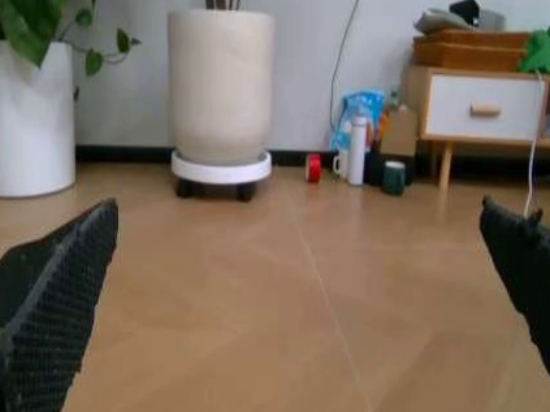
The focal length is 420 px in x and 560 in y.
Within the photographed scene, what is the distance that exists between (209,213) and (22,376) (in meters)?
1.345

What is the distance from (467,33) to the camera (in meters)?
1.728

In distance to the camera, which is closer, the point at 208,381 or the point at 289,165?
the point at 208,381

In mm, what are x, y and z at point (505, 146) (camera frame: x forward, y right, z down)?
(2176, 1164, -227)

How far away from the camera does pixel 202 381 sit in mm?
726

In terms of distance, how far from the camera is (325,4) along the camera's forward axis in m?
1.900

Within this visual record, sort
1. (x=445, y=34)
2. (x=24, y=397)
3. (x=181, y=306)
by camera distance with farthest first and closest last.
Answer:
(x=445, y=34) > (x=181, y=306) > (x=24, y=397)

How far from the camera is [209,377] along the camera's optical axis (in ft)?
2.414

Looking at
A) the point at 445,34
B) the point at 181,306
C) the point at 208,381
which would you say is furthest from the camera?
the point at 445,34

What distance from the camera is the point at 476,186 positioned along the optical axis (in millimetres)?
1925

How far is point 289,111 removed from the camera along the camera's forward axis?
77.31 inches

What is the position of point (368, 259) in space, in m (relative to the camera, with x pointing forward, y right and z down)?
(1.198, 0.262, 0.112)

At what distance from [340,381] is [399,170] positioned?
3.525 feet

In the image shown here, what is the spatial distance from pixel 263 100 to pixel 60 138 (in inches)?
29.75

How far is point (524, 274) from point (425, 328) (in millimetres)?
869

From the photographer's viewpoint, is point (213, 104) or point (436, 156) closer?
point (213, 104)

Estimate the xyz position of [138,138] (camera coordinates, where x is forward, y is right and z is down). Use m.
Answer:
(1.835, -0.608, -0.225)

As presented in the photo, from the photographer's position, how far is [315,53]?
76.18 inches

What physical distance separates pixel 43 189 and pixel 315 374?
3.889 feet

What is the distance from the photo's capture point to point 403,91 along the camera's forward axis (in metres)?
1.961

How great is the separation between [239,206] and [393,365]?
0.807m

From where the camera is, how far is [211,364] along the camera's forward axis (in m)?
0.763

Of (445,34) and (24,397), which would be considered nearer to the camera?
(24,397)
